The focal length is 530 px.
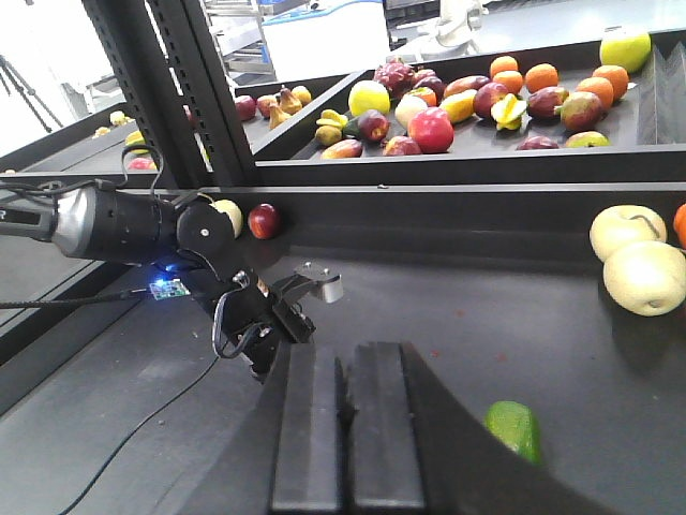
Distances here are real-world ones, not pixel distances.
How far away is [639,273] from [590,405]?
0.157 meters

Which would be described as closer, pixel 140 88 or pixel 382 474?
pixel 382 474

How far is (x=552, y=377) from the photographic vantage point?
1.803 ft

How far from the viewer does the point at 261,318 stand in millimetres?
542

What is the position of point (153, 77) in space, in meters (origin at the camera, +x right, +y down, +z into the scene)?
(-0.365, -0.315, 1.038)

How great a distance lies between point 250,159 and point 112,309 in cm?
41.1

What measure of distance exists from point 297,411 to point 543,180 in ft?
2.793

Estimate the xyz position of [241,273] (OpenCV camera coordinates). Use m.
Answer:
(-0.098, 0.034, 0.524)

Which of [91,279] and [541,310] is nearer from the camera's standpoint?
[541,310]

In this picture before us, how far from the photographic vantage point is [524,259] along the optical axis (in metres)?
0.743

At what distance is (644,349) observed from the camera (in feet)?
1.816

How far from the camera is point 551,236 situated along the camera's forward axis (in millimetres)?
778

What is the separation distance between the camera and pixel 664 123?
89.7cm

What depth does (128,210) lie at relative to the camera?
0.462 metres

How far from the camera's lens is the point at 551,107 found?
1100 millimetres

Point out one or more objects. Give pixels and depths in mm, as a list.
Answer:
- green oval fruit [515, 428]: 449 mm

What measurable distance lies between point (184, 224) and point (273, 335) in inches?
6.00

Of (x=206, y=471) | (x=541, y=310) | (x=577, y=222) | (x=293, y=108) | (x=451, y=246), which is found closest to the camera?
(x=206, y=471)
